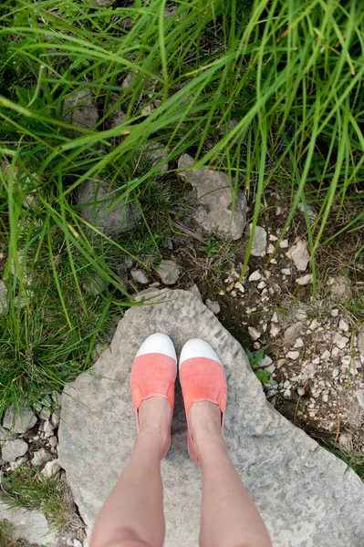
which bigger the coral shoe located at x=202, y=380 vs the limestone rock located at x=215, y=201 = The coral shoe
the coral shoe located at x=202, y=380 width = 0.09 meters
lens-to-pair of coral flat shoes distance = 1.21 meters
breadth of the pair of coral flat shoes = 0.19 meters
